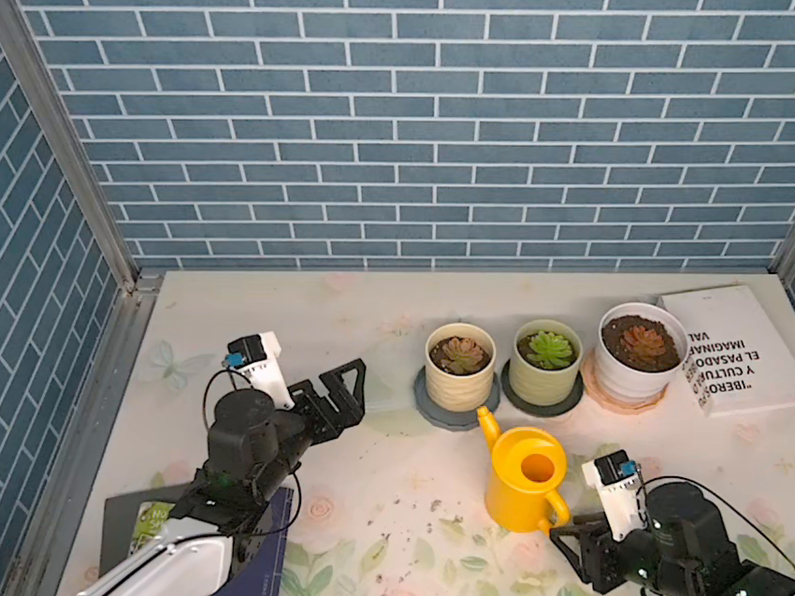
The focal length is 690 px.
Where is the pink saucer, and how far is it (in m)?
(605, 400), 1.052 m
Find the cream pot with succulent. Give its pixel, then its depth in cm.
(461, 352), 101.0 cm
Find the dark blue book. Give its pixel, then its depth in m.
(252, 591), 0.810 m
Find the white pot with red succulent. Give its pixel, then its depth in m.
(642, 350), 0.997 m
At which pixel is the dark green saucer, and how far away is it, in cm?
(508, 392), 105.7 cm
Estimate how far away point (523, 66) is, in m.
0.972
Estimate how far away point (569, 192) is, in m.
1.143
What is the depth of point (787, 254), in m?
1.237
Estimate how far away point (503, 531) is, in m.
0.925
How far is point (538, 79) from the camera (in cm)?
99.2
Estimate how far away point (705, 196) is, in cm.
116.3
